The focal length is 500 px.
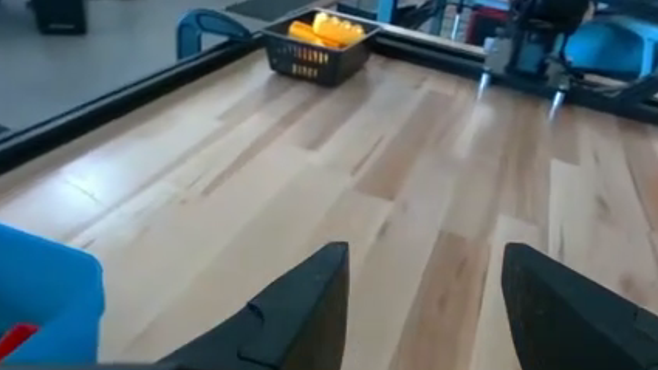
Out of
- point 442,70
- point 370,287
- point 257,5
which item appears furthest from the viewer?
point 257,5

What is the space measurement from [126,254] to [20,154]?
0.490 feet

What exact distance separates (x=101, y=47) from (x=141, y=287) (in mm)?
3130

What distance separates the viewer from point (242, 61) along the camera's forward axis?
667 millimetres

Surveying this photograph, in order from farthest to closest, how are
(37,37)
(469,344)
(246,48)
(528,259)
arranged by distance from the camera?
(37,37) > (246,48) > (469,344) > (528,259)

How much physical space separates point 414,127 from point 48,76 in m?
2.603

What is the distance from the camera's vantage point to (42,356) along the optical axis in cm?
20.8

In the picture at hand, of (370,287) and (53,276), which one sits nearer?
(53,276)

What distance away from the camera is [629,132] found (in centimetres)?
61.8

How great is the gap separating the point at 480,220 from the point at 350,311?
0.159 metres

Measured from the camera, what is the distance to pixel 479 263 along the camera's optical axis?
0.367m

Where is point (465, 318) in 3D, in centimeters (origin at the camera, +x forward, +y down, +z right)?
(31.8, 8.7, 8.9)

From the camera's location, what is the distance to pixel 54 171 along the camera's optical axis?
0.416 meters

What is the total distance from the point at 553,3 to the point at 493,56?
12.5 cm

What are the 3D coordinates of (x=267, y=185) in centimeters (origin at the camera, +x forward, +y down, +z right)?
(42.8, 0.0, -5.0)

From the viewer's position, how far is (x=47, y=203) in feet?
1.252

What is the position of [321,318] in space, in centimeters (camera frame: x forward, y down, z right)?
(7.5, 2.0, -0.1)

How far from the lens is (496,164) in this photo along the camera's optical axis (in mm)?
503

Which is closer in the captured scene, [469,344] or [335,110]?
[469,344]

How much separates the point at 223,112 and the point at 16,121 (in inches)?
82.03

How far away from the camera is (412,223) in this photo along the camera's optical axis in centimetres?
40.2

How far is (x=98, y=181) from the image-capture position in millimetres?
410

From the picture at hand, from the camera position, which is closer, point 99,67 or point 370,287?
point 370,287
